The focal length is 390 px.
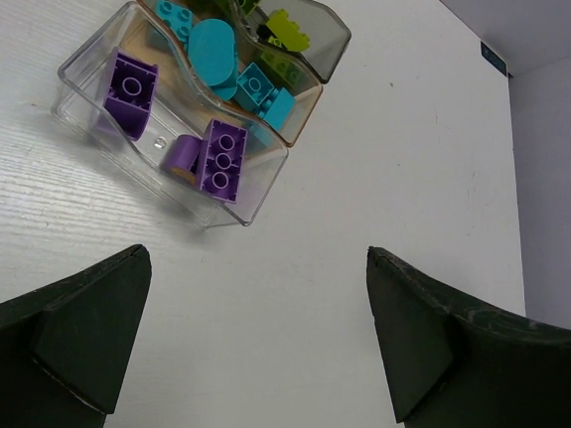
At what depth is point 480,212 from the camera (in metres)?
0.66

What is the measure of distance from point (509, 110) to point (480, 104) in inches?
5.24

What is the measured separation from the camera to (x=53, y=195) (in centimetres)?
26.9

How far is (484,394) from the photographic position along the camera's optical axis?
6.8 cm

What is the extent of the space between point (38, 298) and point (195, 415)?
0.868ft

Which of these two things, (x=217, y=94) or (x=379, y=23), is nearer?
(x=217, y=94)

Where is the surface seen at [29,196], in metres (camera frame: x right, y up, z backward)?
(-0.176, 0.012, -0.260)

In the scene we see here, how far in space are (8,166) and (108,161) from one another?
6.6cm

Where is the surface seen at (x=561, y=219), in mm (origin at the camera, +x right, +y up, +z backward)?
(520, -11, -747)

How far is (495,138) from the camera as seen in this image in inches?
28.93

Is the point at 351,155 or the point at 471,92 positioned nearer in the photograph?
the point at 351,155

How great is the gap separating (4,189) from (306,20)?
31.5cm

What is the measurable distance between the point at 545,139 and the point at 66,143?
2.832 feet

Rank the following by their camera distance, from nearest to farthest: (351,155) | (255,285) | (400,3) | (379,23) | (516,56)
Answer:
(255,285)
(351,155)
(379,23)
(400,3)
(516,56)

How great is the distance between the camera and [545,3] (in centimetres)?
67.4

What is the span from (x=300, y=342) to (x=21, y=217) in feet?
0.87

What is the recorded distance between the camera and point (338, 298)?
1.404ft

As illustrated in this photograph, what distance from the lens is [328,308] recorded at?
0.42 metres

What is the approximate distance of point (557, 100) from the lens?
0.80 meters

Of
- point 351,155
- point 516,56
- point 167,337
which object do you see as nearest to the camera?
point 167,337

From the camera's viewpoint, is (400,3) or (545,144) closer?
(400,3)

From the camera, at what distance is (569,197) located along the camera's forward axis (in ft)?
2.44

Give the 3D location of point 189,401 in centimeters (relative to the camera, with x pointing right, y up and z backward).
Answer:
(-7.8, -15.1, -31.1)
